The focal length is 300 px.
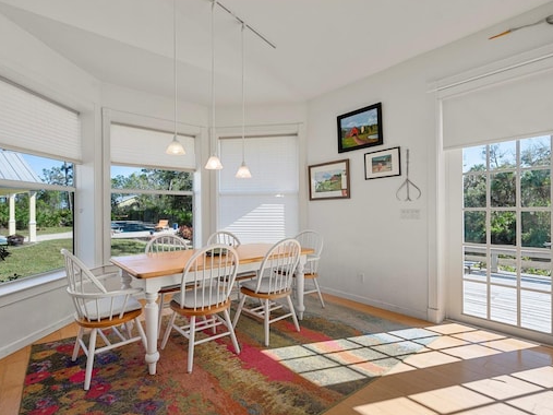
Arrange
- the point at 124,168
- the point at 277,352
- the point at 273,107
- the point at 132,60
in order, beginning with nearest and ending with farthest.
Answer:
the point at 277,352 → the point at 132,60 → the point at 124,168 → the point at 273,107

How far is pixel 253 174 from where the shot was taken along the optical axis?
14.2ft

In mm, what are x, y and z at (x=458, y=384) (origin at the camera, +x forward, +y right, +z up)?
(2038, 1176, -1160)

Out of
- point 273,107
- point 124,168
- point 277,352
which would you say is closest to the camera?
point 277,352

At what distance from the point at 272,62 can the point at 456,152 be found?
7.28 feet

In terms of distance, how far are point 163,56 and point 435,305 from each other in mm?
3675

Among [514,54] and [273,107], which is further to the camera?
[273,107]

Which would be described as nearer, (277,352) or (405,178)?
(277,352)

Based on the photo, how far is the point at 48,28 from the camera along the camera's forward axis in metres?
2.35

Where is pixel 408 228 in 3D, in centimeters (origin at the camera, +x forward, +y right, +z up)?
(334, 140, -23)

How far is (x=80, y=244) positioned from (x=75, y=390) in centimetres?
192

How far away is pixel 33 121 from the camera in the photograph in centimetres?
262

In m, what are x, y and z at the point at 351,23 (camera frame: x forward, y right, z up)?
(2.92, 0.70, 1.75)

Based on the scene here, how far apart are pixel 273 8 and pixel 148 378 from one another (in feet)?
10.6

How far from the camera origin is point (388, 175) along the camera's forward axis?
349cm

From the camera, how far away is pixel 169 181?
4.03 m

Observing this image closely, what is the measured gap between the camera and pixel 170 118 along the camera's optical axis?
12.8ft

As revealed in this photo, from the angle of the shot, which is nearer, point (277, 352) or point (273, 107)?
point (277, 352)

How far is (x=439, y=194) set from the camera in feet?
10.3

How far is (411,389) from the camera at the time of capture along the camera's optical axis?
6.45 ft

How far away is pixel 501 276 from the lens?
2.91m

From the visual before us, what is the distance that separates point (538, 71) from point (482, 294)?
1.97 m

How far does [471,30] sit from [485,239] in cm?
191
